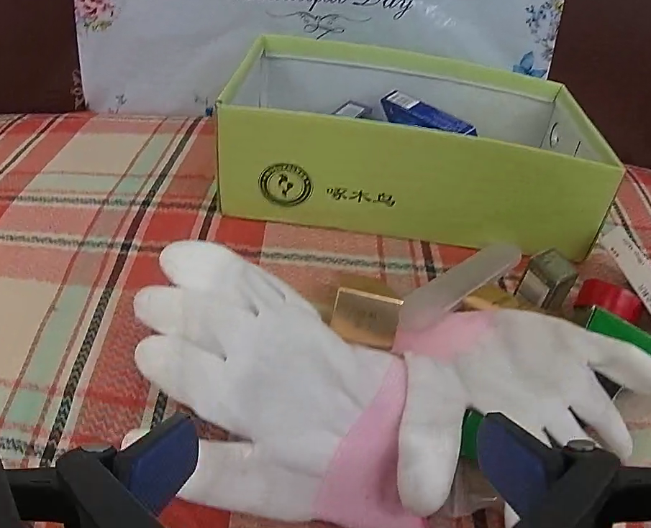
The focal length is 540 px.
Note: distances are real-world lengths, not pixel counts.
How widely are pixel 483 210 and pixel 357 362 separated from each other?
0.606 ft

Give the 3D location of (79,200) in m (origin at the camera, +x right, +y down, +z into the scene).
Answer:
(-0.188, -0.050, 0.377)

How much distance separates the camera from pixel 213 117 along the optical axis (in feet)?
1.695

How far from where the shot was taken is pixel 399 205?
1.173ft

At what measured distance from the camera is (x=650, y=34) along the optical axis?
461 millimetres

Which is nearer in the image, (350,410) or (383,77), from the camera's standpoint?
(350,410)

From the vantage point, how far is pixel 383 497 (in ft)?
0.653

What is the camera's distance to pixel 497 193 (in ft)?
1.124

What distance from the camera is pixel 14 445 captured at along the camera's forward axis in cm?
21.6

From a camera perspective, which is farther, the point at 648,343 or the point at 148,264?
the point at 148,264

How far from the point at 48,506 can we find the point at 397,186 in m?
0.298

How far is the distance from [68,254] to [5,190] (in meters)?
0.118

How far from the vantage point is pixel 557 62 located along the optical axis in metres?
0.489

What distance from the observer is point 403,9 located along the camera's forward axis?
1.511 feet

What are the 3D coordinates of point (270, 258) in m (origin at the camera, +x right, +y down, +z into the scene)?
(-0.035, -0.004, 0.345)

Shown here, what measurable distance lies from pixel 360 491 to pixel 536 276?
15.2 centimetres

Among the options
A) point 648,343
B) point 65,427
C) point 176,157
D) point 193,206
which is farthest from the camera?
point 176,157

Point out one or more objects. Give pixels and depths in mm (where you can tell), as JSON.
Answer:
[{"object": "green box", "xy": [636, 340]}, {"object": "open lime-green box", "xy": [417, 185], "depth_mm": 346}, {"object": "gold box", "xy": [367, 315], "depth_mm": 237}]
